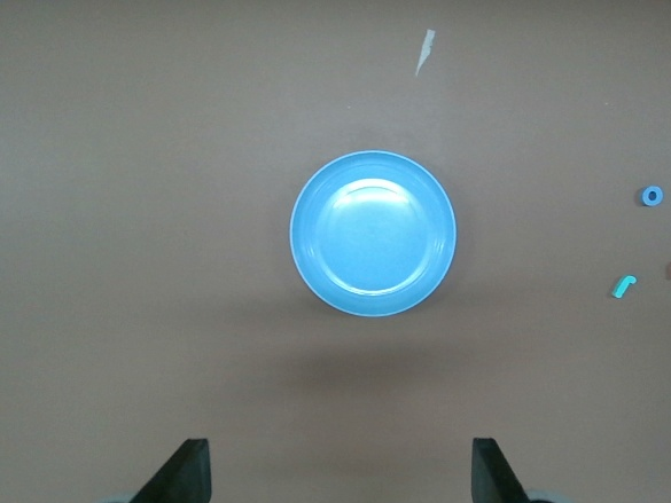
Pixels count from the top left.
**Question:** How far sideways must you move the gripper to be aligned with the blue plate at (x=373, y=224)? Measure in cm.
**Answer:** 1.3 cm right

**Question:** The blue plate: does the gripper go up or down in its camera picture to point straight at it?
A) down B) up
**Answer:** B) up

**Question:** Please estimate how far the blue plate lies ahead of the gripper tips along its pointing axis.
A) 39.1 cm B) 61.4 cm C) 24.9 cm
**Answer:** A) 39.1 cm

